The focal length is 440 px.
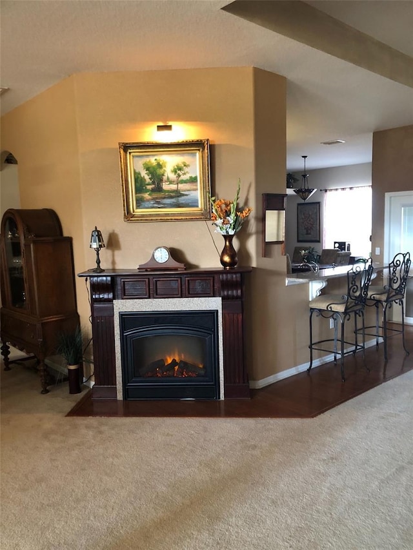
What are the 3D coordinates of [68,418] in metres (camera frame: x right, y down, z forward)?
(-1.10, 1.14, 3.46)

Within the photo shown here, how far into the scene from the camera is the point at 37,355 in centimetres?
406

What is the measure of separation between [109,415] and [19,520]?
4.09 ft

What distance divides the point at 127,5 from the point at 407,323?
5.45 metres

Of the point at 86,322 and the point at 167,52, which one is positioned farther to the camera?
the point at 86,322

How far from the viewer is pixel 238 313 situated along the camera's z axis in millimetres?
3656

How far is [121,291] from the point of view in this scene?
368cm

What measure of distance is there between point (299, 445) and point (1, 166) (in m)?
4.69

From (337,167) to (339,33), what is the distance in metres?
6.57

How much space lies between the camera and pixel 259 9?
9.58ft

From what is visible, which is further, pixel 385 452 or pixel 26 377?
pixel 26 377

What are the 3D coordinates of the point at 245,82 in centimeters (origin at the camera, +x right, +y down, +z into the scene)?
(33, -162, 367)

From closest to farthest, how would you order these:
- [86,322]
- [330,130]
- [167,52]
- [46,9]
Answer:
1. [46,9]
2. [167,52]
3. [86,322]
4. [330,130]

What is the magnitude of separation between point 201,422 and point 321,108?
369 cm

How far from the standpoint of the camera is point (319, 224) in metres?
10.3

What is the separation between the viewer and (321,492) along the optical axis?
241 centimetres

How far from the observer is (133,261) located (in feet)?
12.8

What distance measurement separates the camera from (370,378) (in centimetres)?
414

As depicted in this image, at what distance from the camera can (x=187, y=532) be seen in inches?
84.0

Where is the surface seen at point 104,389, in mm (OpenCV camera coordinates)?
(-887, 991, 3779)

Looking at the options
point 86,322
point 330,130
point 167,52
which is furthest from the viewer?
point 330,130

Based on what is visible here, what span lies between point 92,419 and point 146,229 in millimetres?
1642

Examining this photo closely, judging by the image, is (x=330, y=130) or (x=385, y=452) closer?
(x=385, y=452)
